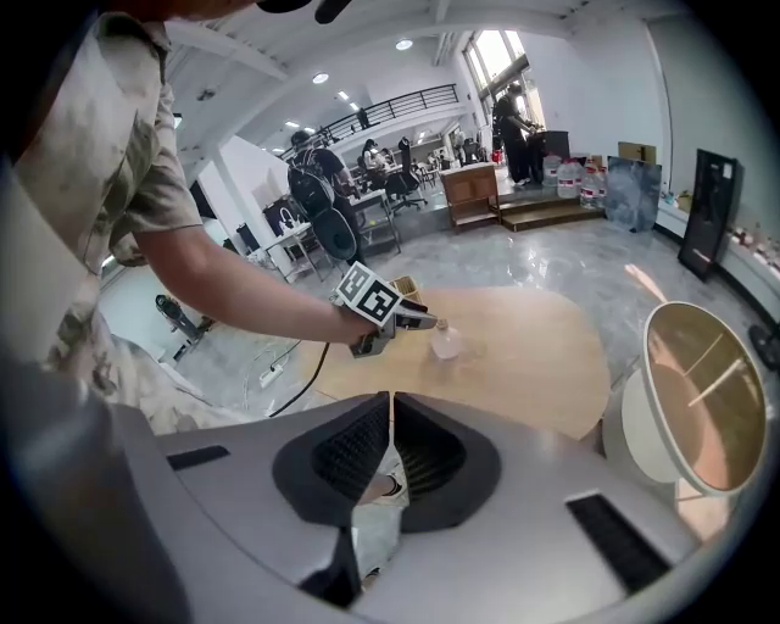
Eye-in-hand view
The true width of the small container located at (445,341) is 3.1 inches.
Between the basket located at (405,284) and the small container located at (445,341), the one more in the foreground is the small container.
